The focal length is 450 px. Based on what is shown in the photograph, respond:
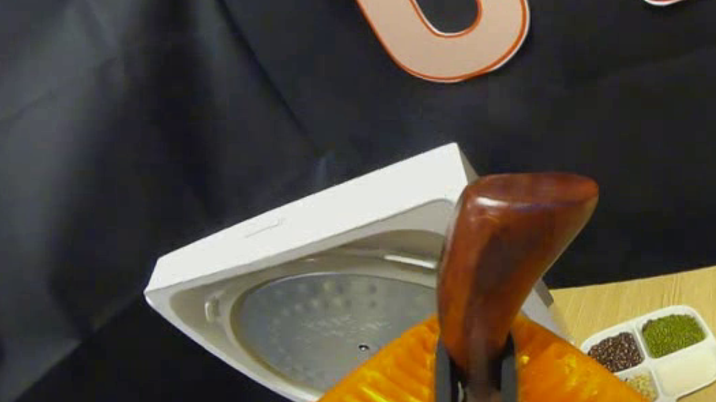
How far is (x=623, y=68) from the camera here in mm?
418

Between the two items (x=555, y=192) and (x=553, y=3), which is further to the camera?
(x=553, y=3)

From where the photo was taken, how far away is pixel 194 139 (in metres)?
0.856

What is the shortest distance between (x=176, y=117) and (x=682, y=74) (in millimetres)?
864

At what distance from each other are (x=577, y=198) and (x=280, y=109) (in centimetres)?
86.8

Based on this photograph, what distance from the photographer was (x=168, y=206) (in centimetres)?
84.2

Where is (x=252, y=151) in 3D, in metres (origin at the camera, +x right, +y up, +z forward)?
(-0.216, 0.104, 0.871)

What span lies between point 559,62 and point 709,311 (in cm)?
42.0

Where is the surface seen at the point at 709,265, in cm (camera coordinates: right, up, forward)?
(50.7, -14.2, 49.5)

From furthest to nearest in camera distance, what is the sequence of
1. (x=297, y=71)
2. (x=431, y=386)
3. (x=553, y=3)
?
1. (x=297, y=71)
2. (x=553, y=3)
3. (x=431, y=386)

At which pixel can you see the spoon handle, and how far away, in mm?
[501,273], 90 mm

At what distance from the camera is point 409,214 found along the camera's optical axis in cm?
16.0

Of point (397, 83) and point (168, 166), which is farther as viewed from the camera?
point (168, 166)

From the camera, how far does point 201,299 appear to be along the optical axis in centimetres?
25.8

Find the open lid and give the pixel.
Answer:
[317, 285]

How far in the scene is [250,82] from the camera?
2.890ft

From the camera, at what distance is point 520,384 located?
0.327 feet

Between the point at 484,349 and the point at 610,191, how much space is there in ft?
1.694

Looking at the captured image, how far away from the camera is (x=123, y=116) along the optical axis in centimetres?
75.3
